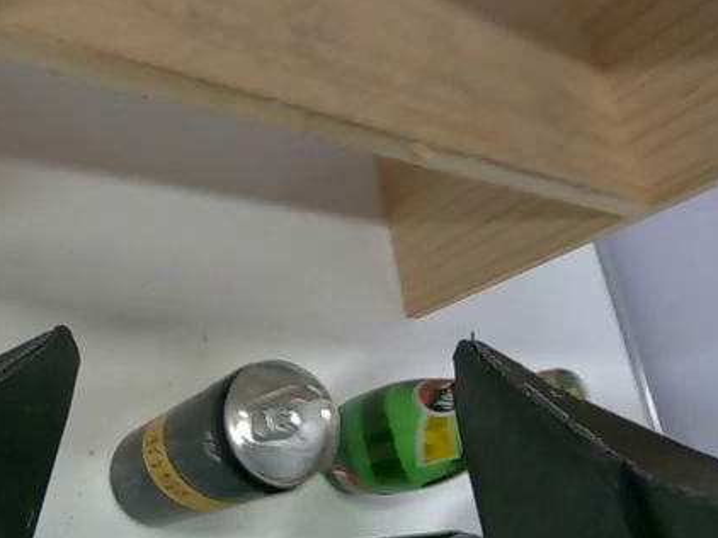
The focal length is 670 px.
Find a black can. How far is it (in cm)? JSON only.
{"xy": [250, 436], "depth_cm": 27.0}
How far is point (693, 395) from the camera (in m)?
0.75
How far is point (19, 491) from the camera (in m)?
0.12
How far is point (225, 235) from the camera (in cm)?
48.1
